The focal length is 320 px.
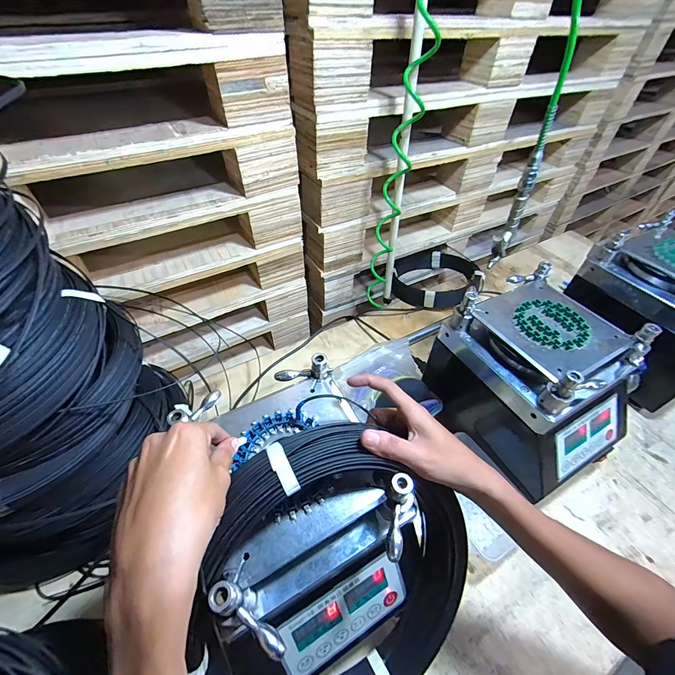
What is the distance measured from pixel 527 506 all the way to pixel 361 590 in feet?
0.672

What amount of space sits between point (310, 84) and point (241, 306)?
1.603 ft

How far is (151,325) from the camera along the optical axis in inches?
29.14

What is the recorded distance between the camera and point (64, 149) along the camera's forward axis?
0.493 m

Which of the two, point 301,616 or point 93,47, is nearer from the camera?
point 301,616

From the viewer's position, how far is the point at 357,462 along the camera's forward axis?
0.308m

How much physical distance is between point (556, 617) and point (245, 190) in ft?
2.876

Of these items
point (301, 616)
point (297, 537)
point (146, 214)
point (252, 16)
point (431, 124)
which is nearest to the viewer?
point (297, 537)

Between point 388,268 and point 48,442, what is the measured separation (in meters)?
0.753

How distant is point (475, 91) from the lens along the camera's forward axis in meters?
0.732

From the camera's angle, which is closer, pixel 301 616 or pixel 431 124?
pixel 301 616

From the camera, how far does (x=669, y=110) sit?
42.58 inches

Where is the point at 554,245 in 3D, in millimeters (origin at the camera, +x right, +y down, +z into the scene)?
(744, -314, 1113)

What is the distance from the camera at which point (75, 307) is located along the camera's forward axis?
416mm

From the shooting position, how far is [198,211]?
2.024 ft

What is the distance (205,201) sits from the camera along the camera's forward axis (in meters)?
0.636

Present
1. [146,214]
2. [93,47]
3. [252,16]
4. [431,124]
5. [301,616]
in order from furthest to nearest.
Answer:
[431,124] → [146,214] → [252,16] → [93,47] → [301,616]

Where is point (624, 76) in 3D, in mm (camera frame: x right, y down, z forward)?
(799, -727, 903)

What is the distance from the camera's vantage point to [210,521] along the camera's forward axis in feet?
0.732

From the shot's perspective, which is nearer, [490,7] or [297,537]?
[297,537]

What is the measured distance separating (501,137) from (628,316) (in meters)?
0.551

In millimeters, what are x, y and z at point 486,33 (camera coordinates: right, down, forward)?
(304, -620, 661)

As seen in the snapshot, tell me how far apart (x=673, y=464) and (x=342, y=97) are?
0.945 m
